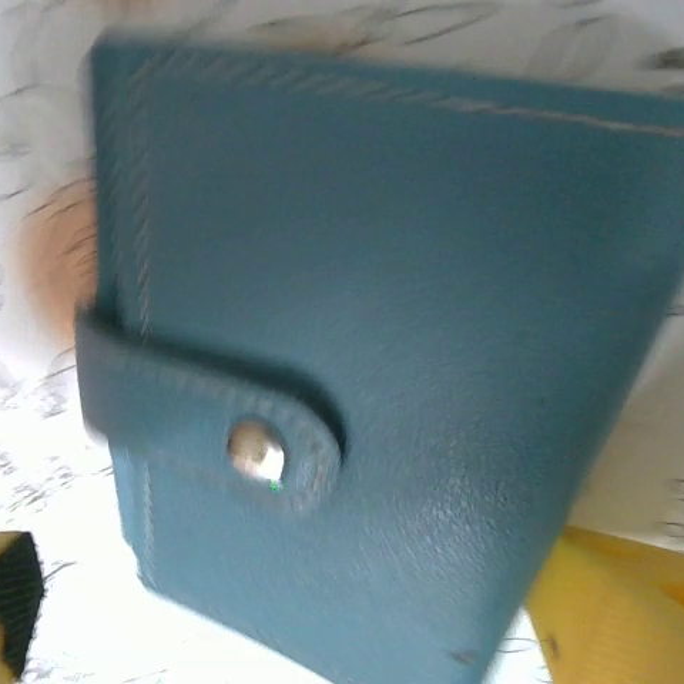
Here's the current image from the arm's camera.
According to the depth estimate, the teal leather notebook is 7.3 centimeters from the camera.
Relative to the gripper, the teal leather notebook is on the right.
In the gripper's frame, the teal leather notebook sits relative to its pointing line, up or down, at 4.8 centimeters up.
